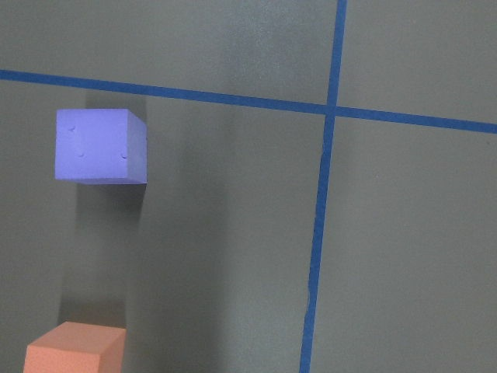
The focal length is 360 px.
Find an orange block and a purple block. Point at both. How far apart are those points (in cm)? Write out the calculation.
Orange block: at (76, 347), depth ~ 29.9 cm
Purple block: at (101, 143), depth ~ 30.6 cm
Offset across the image ~ 17.3 cm
Depth offset = 30.6 - 29.9 = 0.7 cm
Straight-line distance = sqrt(offset across the image**2 + depth offset**2) = sqrt(17.3**2 + 0.7**2) = 17.3 cm
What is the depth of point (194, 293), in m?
0.358
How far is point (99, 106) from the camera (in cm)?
36.9
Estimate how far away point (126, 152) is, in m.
0.305
